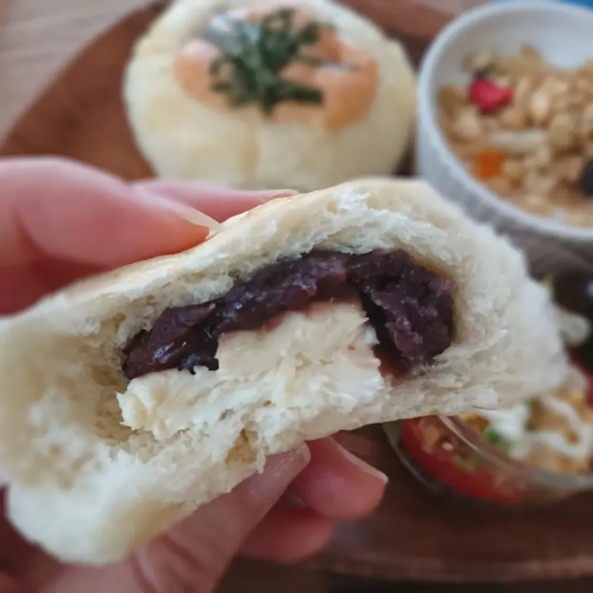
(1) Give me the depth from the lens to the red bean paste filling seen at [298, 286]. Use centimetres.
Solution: 16.4
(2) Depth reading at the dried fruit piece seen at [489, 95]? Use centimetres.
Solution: 28.1
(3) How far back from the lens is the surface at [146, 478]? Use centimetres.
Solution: 16.3
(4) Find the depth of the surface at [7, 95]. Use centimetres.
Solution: 29.9
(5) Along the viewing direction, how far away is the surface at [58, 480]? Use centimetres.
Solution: 16.5
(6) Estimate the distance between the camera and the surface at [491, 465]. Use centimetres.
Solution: 22.1
